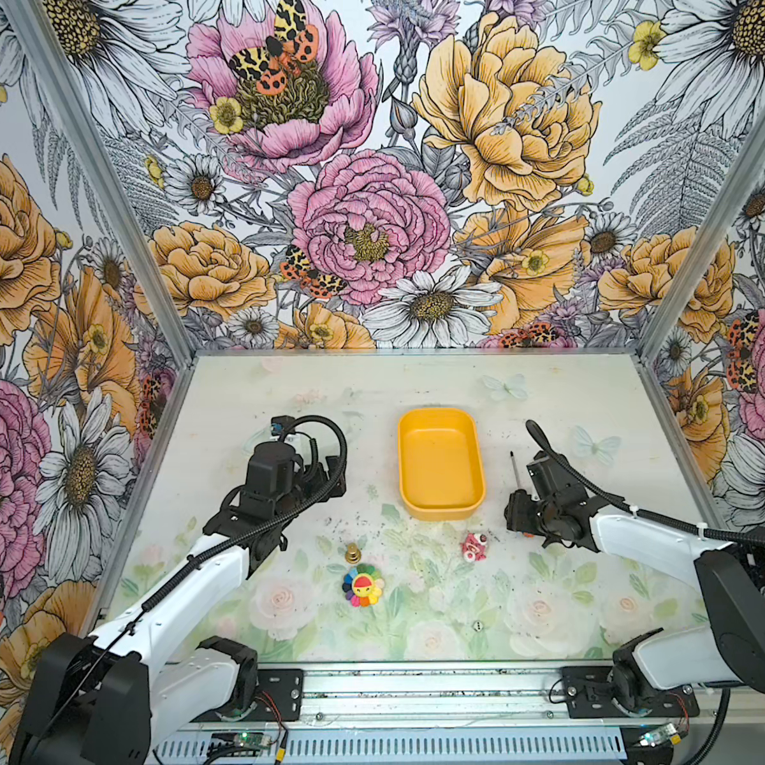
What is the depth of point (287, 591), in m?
0.86
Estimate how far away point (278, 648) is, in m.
0.80
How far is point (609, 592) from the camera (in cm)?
85.9
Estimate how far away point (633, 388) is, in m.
1.19
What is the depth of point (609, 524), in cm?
62.5
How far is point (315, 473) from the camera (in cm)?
71.8
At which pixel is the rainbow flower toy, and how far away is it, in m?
(363, 584), 0.851 m
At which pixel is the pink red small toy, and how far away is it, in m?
(473, 546), 0.864 m
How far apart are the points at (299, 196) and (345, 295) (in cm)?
25.1
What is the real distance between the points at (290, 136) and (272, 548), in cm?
71.6
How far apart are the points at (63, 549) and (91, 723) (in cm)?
52.3
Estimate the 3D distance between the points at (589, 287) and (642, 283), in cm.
11.8
